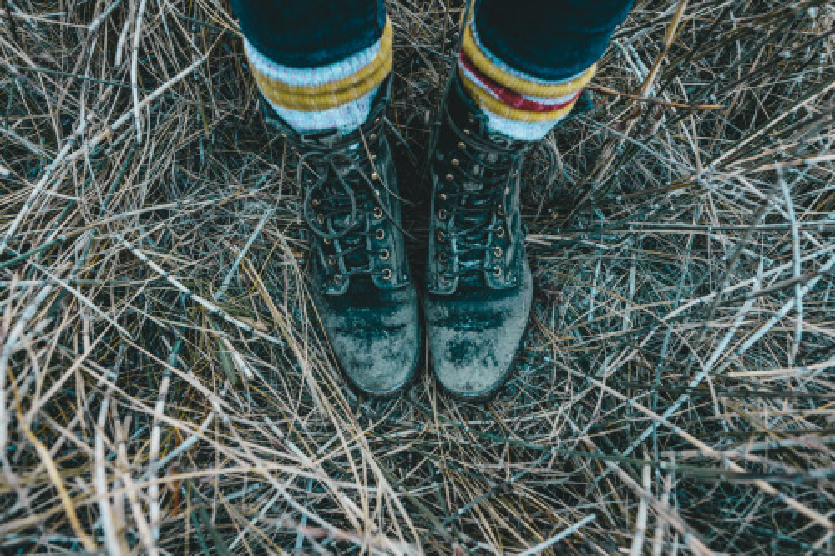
The breadth of the black leather boot at 475,252 is about 9.3 cm.
The estimated length of the black leather boot at 475,252 is 32.1 cm.
distance from the black leather boot at 475,252 to the knitted sock at 324,87 is roughly 23.8 cm
